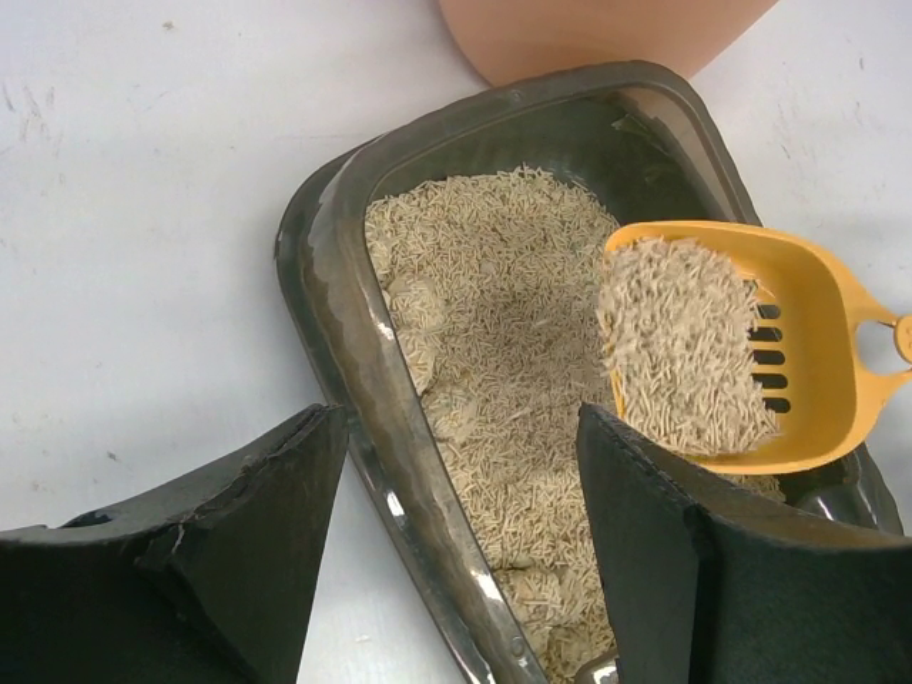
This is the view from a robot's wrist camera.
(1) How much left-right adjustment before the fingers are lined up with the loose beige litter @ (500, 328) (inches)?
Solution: 1.0 right
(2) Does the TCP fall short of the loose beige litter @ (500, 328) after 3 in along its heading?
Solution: yes
